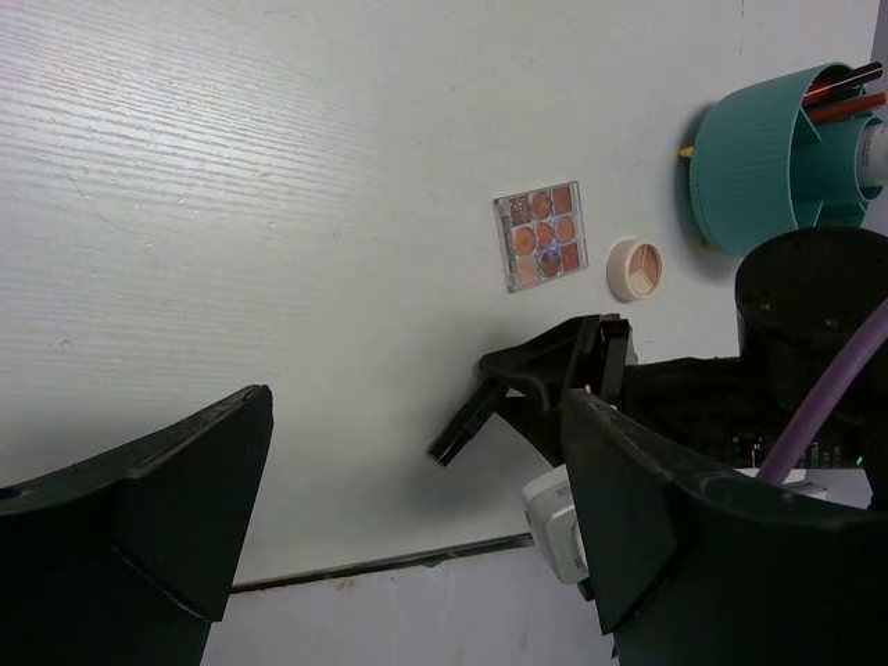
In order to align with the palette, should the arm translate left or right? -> Right, that's it.
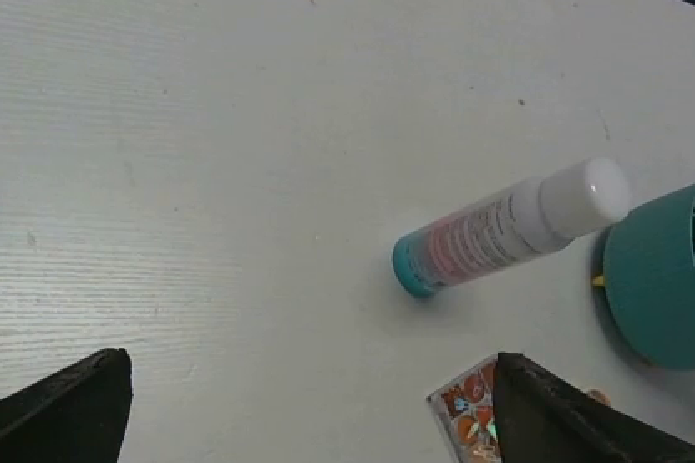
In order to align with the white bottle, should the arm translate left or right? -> Right, that's it.
